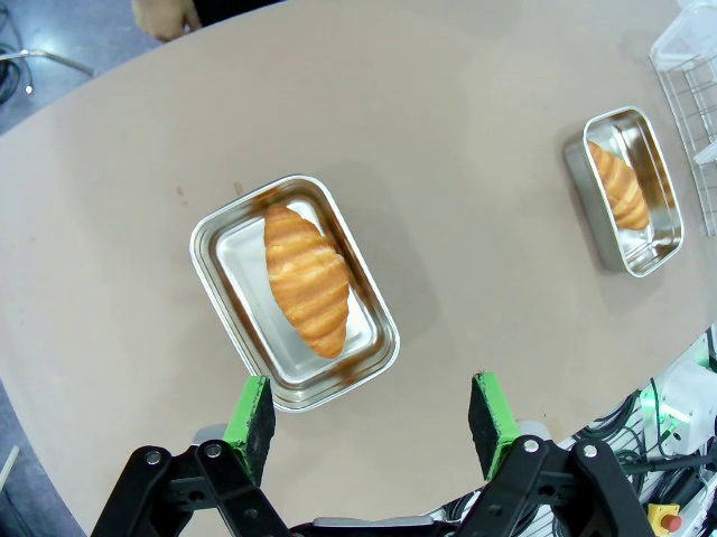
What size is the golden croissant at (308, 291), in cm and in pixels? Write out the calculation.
Real span ≈ 11.7 cm
Edge pixels: (303, 218), (313, 349)
Apparent span = sqrt((313 - 303)^2 + (349 - 218)^2) = 131 px
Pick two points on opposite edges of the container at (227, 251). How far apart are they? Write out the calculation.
Real span ≈ 19.6 cm
Edge pixels: (245, 196), (343, 392)
Apparent span = sqrt((343 - 245)^2 + (392 - 196)^2) = 219 px
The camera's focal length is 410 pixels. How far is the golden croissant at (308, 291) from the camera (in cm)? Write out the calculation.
Depth = focal length * real span / apparent span = 410 * 11.7 / 131 = 36.6 cm
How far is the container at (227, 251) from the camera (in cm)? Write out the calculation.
Depth = focal length * real span / apparent span = 410 * 19.6 / 219 = 36.7 cm
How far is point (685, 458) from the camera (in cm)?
55.4
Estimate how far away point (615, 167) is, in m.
0.373
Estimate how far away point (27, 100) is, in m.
1.019
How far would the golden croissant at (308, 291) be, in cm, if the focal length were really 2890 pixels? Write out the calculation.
Depth = focal length * real span / apparent span = 2890 * 11.7 / 131 = 258.1 cm
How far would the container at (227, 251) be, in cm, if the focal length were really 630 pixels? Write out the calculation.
Depth = focal length * real span / apparent span = 630 * 19.6 / 219 = 56.4 cm
